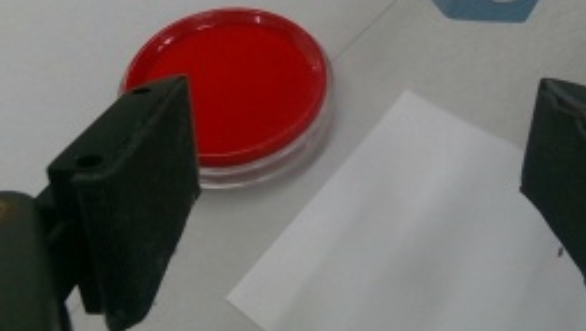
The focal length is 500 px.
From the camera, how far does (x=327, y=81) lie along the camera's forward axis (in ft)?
0.601

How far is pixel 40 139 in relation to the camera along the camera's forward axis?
0.635ft

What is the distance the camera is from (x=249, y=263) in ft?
0.529

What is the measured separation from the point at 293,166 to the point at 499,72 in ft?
0.314

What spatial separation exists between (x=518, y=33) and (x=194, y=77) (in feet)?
0.459

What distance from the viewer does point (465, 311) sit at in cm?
14.8

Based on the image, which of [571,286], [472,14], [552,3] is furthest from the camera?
[552,3]

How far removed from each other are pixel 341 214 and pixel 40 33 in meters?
0.159

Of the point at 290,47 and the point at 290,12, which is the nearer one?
the point at 290,47

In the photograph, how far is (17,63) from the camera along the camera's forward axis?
0.216 m

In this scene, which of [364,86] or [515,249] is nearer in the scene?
[515,249]

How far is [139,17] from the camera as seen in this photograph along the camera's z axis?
0.747 ft

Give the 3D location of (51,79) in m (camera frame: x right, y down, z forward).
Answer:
(-0.099, -0.036, 0.210)

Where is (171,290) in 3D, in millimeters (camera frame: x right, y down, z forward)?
(-37, 39, 158)

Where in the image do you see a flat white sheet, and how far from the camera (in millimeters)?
[437,270], 156 millimeters

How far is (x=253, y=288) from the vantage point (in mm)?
157

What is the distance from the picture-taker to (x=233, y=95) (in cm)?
18.4

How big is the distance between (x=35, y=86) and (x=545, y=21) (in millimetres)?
220
